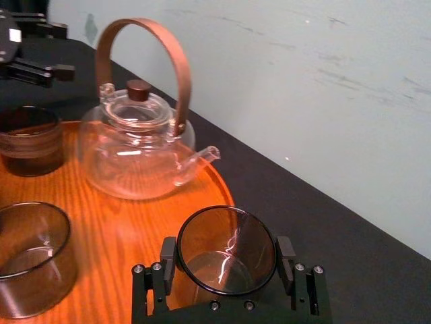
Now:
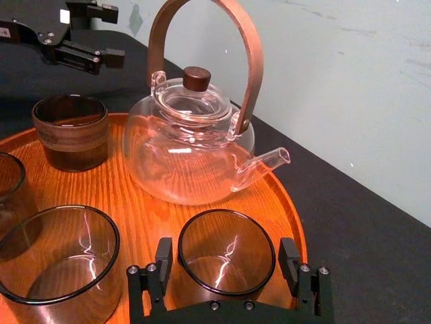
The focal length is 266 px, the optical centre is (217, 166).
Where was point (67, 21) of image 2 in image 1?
[18, 40]
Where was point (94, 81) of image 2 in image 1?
[49, 90]
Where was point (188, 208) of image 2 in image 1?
[139, 203]
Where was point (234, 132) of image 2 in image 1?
[172, 135]
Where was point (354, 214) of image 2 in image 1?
[285, 200]
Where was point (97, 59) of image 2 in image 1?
[49, 74]
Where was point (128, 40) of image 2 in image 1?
[84, 48]
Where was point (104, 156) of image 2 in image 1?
[59, 161]
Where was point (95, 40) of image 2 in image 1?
[49, 48]
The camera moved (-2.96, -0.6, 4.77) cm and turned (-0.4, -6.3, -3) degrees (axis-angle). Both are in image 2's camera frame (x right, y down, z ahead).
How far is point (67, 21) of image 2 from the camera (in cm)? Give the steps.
Same point in image 1: (18, 40)
Lens distortion: small
Without the rotation = (18, 40) rotated by (0.4, 6.3, 3) degrees = (66, 38)
Shift in y = 38 - 21 = 17 px
Pixels from centre = 38 - 166 = -128 px
Depth = (focal length * move down - pixels from centre * move ahead) / shift = (266 * (-0.6) - (-128) * 4.77) / 17 = (-159.6 - (-610.56)) / 17 = 450.96 / 17 = 26.5 cm
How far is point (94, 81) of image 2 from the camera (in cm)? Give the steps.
Same point in image 1: (49, 90)
Lens distortion: small
Without the rotation = (49, 90) rotated by (0.4, 6.3, 3) degrees = (91, 85)
Shift in y = 85 - 81 = 4 px, too small to triangulate
Estimated depth ~ 47.7 cm
